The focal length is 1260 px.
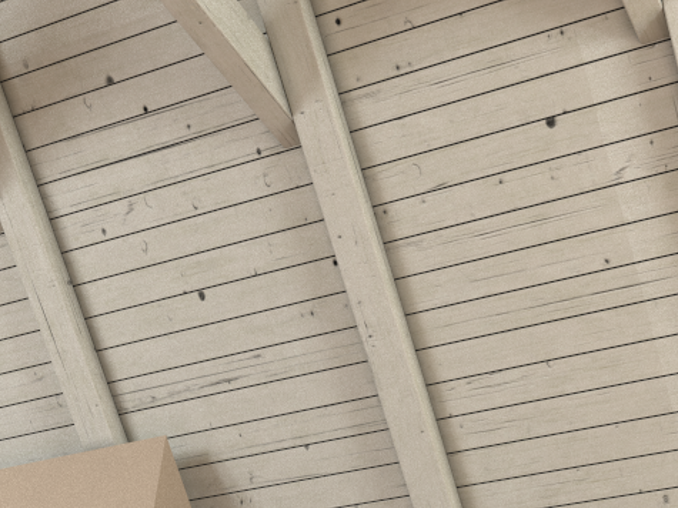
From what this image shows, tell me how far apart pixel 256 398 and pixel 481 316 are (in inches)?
17.7

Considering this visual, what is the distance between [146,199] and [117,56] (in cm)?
24

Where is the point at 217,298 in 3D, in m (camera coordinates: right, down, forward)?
(-0.21, 0.08, 2.19)

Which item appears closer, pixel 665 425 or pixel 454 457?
pixel 665 425

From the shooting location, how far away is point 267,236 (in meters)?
2.13

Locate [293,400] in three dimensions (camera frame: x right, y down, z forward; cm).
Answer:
(-8, 25, 217)

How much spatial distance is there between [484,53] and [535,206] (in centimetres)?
24

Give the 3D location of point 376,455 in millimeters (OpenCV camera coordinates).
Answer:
(63, 345, 2133)

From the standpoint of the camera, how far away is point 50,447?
2401mm

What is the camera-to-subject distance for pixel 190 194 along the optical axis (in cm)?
217

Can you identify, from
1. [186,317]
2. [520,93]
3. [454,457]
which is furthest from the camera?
[186,317]

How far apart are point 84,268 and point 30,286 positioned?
0.10 meters

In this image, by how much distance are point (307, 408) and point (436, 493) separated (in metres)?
0.27

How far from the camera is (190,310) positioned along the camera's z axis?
2.22 metres

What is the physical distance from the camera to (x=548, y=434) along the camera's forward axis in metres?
2.00

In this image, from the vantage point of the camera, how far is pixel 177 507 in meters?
2.19

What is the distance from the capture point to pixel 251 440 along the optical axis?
2.22m

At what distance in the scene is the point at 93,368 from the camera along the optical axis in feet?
7.52

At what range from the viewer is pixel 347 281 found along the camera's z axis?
6.70ft

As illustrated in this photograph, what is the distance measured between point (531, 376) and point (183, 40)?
78 centimetres

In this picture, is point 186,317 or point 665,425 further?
point 186,317

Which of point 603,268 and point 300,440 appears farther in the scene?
point 300,440

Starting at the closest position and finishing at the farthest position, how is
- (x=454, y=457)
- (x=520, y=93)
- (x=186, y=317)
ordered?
(x=520, y=93), (x=454, y=457), (x=186, y=317)
